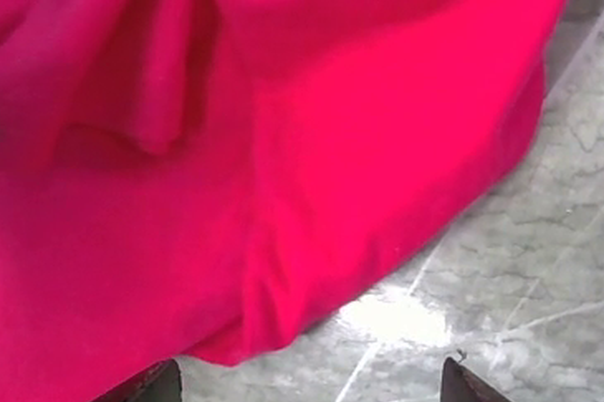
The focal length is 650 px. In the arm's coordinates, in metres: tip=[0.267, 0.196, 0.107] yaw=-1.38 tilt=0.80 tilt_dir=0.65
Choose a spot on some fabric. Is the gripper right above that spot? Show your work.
Fabric: at (242, 101)
Where the gripper would land: (431, 306)
Gap right in the picture ≈ -0.064 m
Gap up in the picture ≈ 0.073 m
Picture right, in the arm's axes = (cos(yaw), sin(yaw)) = (cos(-1.38), sin(-1.38)) = (0.190, -0.982)
Picture up, in the arm's axes = (-sin(yaw), cos(yaw)) = (0.982, 0.190)
Move = gap right * picture right + gap up * picture up = -0.064 * (0.190, -0.982) + 0.073 * (0.982, 0.190) = (0.060, 0.077) m
Target = tip + move = (0.267, 0.196) + (0.060, 0.077) = (0.327, 0.273) m
Length of the move = sqrt(0.060^2 + 0.077^2) = 0.098 m
Lined up (within 0.02 m)? 0.098 >= 0.02, so no
